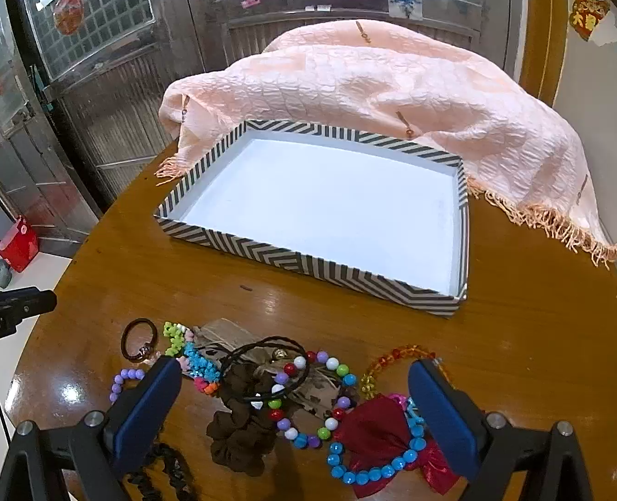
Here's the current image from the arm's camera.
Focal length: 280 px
Prompt: Quick one: depth of point <180, 438>?
Response: 17.2 cm

Prompt: Is point <400, 185> nearer the camera than point <108, 348>, or is it the reverse?
Response: Point <108, 348>

Prompt: Estimate depth: point <58, 250>.
Response: 155.2 cm

Prompt: What margin of depth does point <487, 136> have over point <329, 295>?
Response: 4.9 cm

Prompt: What's the z-distance of point <440, 77> from the camera?
Response: 33.8 cm

Prompt: Find the distance between point <58, 250> and point <440, 77>.
Response: 246.1 cm

Prompt: Judging from the image, how far is point <400, 185> from point <487, 136>?
Response: 14.8 cm

